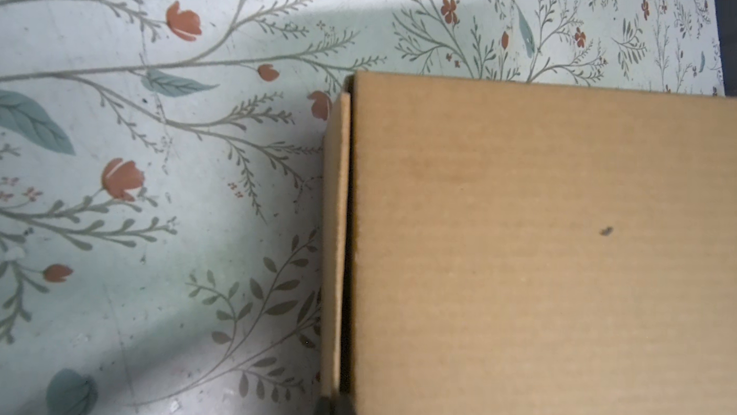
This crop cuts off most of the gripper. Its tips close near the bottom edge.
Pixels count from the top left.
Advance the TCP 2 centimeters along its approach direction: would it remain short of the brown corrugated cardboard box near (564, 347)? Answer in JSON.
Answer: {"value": false}
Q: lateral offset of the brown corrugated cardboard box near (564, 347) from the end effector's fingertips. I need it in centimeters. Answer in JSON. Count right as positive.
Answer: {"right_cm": 6}
